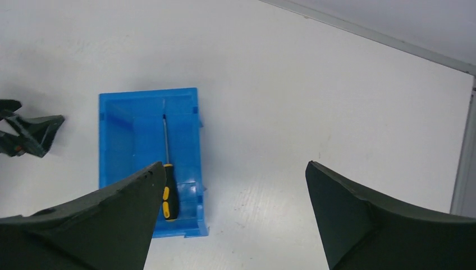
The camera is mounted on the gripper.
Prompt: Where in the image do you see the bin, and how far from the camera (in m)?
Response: <106, 145>, 0.362 metres

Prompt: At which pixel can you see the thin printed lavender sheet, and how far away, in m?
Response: not found

